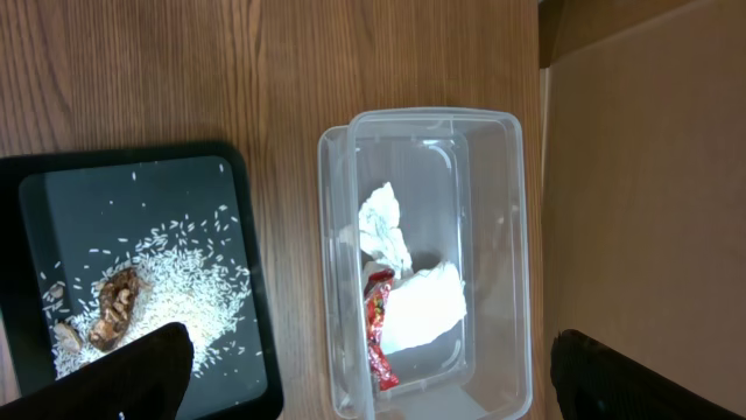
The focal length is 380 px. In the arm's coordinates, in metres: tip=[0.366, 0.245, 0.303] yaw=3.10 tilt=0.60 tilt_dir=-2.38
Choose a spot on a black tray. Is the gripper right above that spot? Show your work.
Black tray: at (37, 249)
Spot straight below the gripper: (239, 234)
Error right in the image ~ -0.159 m
Error up in the image ~ -0.007 m
Image right, in the arm's axes = (cos(yaw), sin(yaw)) = (cos(3.10), sin(3.10)) = (-0.999, 0.042)
Image up, in the arm's axes = (-sin(yaw), cos(yaw)) = (-0.042, -0.999)
Move = error right * image right + error up * image up = -0.159 * (-0.999, 0.042) + (-0.007) * (-0.042, -0.999) = (0.159, 0.000) m
New position = tip + move = (0.366, 0.245) + (0.159, 0.000) = (0.525, 0.245) m
Distance to move = sqrt(0.159**2 + 0.000**2) = 0.159 m
Lined up (within 0.02 m)? 0.159 >= 0.02, so no
